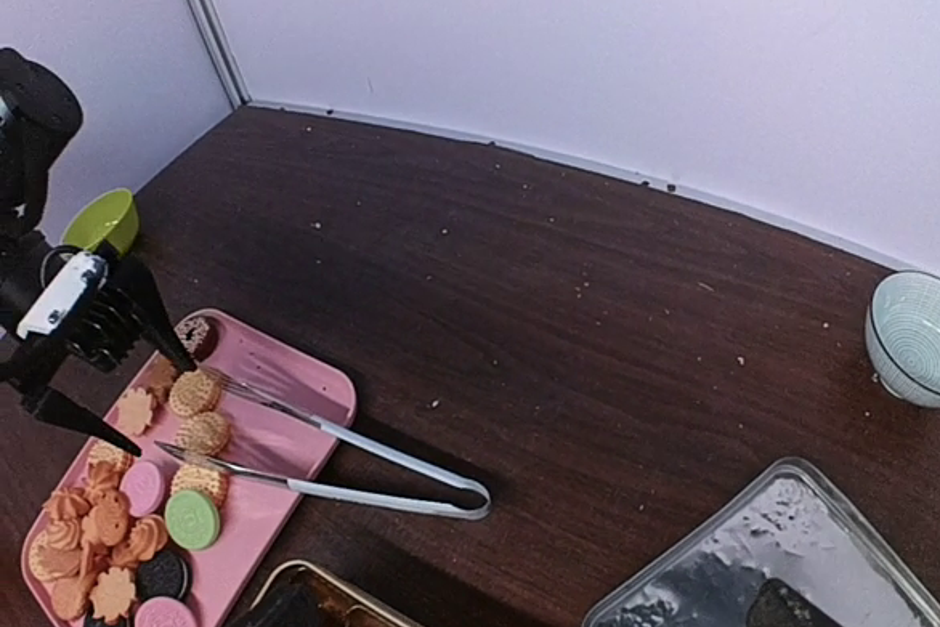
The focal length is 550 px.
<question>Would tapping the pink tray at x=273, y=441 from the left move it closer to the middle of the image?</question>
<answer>Yes</answer>
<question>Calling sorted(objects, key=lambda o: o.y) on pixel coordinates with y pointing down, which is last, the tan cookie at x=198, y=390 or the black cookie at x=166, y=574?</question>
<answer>The black cookie</answer>
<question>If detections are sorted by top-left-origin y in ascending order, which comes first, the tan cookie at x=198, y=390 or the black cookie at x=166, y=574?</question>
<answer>The tan cookie</answer>
